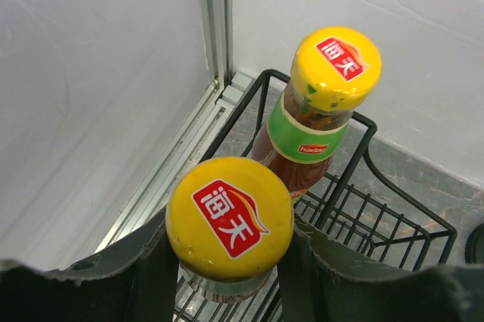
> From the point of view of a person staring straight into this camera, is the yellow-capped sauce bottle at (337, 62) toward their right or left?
left
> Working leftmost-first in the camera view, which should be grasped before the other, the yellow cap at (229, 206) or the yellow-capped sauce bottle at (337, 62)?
the yellow cap
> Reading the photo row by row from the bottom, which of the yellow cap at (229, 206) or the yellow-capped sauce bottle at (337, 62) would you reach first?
the yellow cap
